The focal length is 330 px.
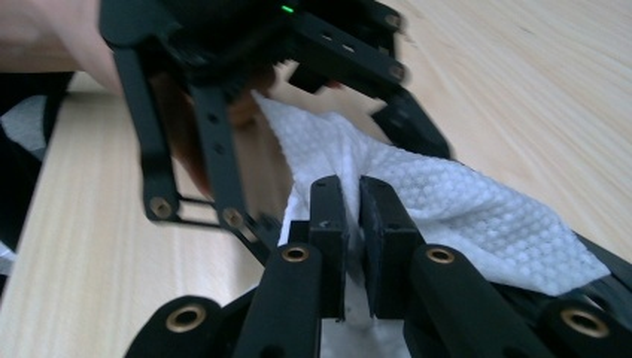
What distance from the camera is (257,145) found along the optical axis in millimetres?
194

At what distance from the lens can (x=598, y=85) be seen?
19.4 centimetres

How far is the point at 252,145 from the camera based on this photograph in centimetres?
19.4

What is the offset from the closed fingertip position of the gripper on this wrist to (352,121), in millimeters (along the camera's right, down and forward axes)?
(14, -41, 86)

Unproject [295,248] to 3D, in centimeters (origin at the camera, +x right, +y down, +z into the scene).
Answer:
(-0.4, 1.5, 6.8)

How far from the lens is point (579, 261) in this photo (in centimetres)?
7.9

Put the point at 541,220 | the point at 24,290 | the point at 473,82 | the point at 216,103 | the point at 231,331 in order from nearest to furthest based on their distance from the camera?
1. the point at 231,331
2. the point at 541,220
3. the point at 216,103
4. the point at 24,290
5. the point at 473,82

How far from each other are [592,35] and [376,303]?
0.883 feet

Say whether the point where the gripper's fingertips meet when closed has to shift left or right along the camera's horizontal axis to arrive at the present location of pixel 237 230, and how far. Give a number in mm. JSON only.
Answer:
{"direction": "left", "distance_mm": 35}

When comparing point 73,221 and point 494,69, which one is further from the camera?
point 494,69

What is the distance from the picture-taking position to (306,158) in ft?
0.328

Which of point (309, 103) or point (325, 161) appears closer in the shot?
point (325, 161)

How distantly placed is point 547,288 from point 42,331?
0.618 ft

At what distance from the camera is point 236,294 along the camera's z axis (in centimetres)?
14.0

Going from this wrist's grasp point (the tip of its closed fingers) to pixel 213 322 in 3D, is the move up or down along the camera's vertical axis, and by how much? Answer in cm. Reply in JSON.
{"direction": "down", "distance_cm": 1.7}

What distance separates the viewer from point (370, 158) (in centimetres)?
10.1

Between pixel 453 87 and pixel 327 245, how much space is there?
177 millimetres

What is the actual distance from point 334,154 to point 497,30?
0.219m

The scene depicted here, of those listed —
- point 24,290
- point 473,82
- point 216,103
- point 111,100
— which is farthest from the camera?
point 111,100

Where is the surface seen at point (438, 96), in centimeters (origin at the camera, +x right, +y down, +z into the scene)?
(7.8, -5.2, 20.3)

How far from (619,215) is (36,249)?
27.9 centimetres

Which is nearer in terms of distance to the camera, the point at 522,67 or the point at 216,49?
the point at 216,49

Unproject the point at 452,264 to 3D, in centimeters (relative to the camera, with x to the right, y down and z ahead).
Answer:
(2.6, 1.6, 6.1)

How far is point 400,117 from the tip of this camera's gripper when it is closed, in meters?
0.048

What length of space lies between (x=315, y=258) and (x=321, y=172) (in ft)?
0.124

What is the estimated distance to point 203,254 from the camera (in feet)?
0.504

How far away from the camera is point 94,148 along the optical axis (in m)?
0.207
